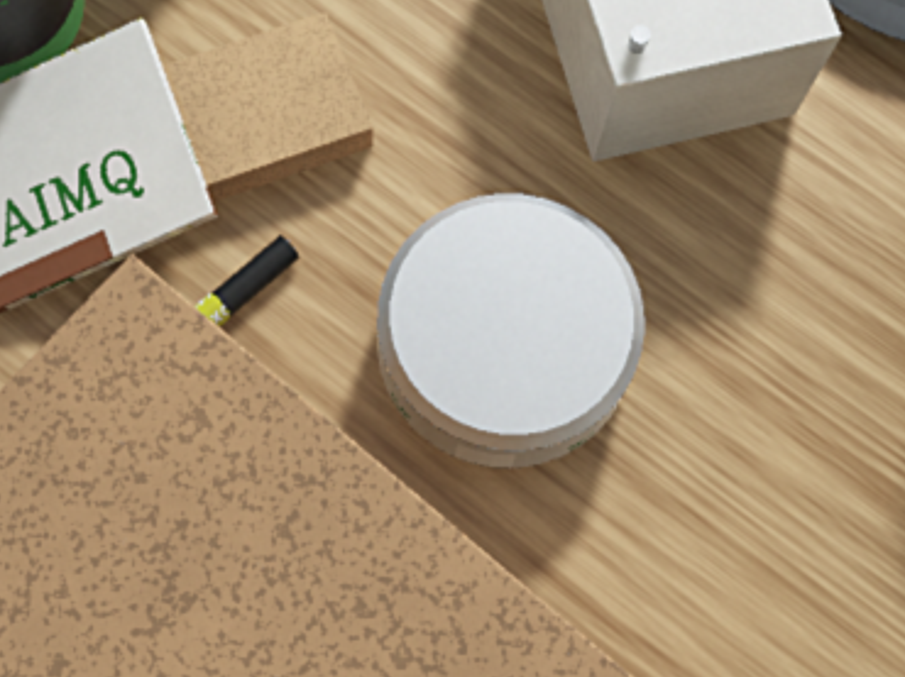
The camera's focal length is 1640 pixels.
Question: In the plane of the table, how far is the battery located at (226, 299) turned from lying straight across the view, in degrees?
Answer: 43

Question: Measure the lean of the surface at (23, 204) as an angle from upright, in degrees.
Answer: 77

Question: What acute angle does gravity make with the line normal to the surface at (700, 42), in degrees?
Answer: 0

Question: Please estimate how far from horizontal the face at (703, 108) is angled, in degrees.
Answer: 90

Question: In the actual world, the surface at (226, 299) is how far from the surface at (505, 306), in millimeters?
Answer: 94

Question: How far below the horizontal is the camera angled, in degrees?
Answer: 73

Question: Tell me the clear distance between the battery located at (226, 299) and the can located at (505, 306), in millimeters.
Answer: 32

